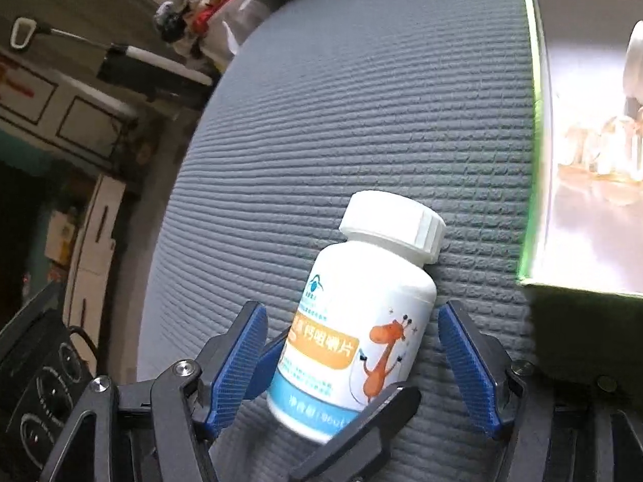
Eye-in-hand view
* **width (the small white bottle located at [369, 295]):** 0.05 m
